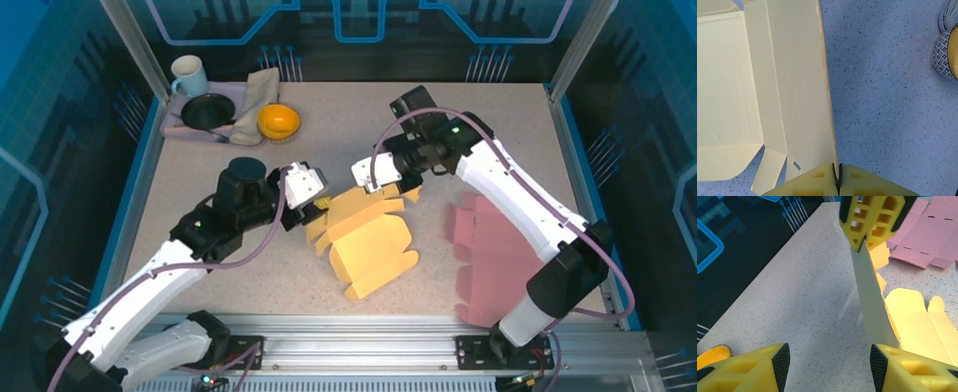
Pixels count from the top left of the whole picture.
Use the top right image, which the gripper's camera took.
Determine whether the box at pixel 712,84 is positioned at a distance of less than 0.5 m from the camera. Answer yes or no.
Yes
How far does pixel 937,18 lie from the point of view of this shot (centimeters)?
43.2 cm
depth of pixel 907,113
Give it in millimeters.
412 mm
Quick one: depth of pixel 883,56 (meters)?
0.380 m
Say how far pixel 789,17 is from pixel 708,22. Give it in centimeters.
13.6 cm
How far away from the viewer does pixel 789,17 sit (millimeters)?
130 mm
